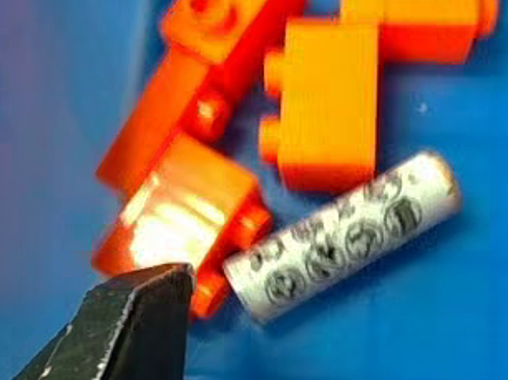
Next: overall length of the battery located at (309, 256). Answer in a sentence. Measured end to end, the battery located at (309, 256) is approximately 4.5 centimetres.
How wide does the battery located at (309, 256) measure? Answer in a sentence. A grasp on the battery located at (309, 256) requires a jaw opening of about 1.3 centimetres.
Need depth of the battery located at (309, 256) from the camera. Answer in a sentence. The battery located at (309, 256) is at a depth of 12.0 centimetres.
